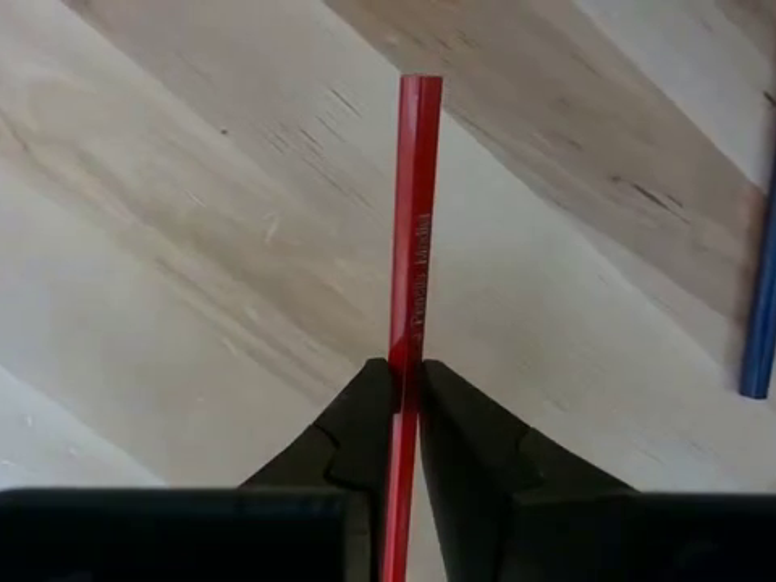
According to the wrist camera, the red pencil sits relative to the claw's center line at 0.06 m up.
